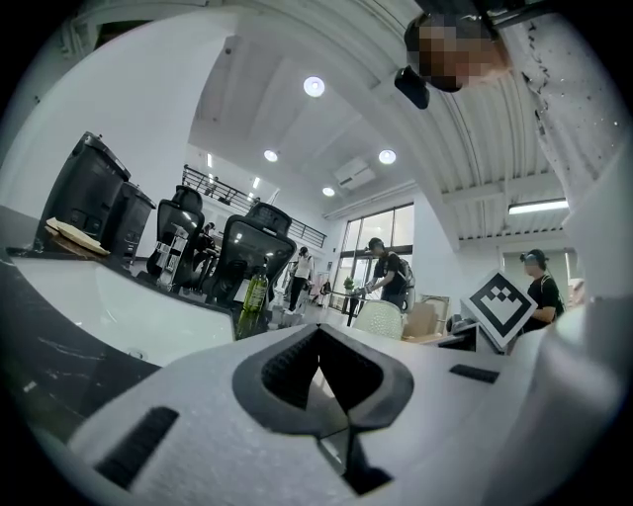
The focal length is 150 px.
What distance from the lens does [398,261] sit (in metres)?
1.66

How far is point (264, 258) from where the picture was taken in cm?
100.1

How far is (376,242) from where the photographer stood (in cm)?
182.4
